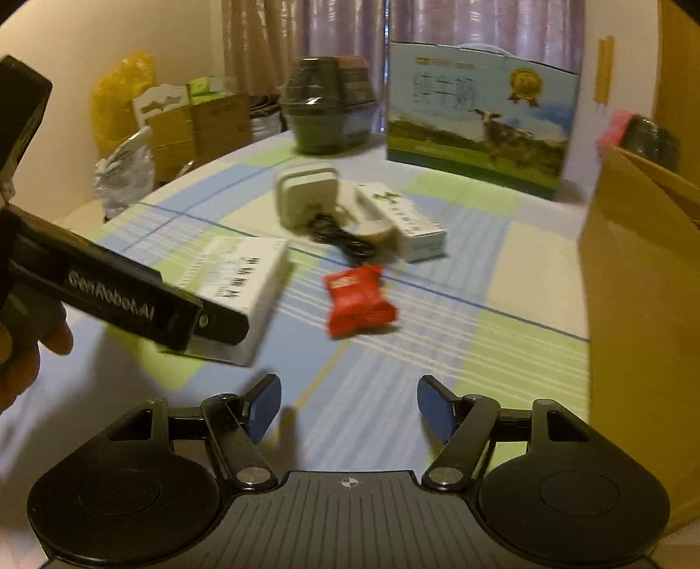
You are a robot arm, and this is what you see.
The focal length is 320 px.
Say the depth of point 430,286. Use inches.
10.0 in.
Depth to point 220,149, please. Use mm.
1123 mm.
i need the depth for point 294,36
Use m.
1.175 m.
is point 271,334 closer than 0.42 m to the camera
Yes.
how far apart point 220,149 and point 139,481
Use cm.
133.3 cm.
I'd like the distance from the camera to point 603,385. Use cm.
15.0 cm.
